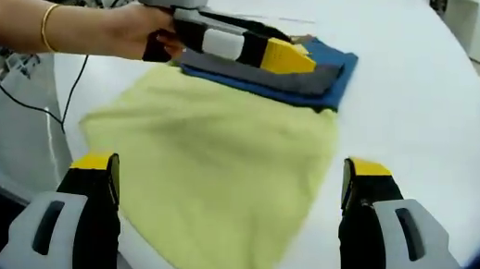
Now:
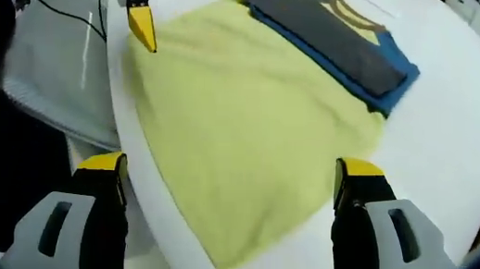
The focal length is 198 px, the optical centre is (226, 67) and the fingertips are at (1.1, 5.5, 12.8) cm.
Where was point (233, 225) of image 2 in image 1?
[225, 260]
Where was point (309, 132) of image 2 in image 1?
[264, 154]
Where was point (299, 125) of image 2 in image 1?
[252, 151]
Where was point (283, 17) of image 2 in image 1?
[210, 64]
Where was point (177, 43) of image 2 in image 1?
[126, 117]
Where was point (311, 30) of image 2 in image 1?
[239, 66]
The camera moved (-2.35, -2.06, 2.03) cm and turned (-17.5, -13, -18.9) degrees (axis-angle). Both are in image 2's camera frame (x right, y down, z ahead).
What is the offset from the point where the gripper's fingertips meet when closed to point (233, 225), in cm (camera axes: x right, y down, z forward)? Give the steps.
Same point in image 1: (225, 260)
Lens distortion: too large to triangulate
Depth by eye ≈ 13.2 cm
Right of the camera ≈ 0.6 cm
Down from the camera ≈ 13.8 cm
Offset = (right, down, depth) - fingertips = (0.6, 13.8, 13.2) - (1.1, 5.5, 12.8) = (-0.5, 8.3, 0.4) cm
Between the fingers? no
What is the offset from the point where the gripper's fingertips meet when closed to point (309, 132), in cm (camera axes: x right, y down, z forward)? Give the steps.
Same point in image 1: (264, 154)
Lens distortion: large, but it has little effect on this depth
Corrected for the turn = (264, 154) rotated by (17.5, 13, 18.9) degrees = (287, 106)
Shift in y = 106 - 132 = -26 px
Pixels from centre = 106 - 67 = 39 px
Depth = (focal length × move down - pixels from centre × move ahead) / shift = (198 × (-2.06) - 39 × 2.03) / (-26) = (-407.88 - 79.17) / (-26) = -487.05 / (-26) = 18.7 cm
Right of the camera ≈ 8.7 cm
Down from the camera ≈ 6.8 cm
Offset = (right, down, depth) - fingertips = (8.7, 6.8, 18.7) - (1.1, 5.5, 12.8) = (7.6, 1.3, 5.9) cm
Between the fingers? no
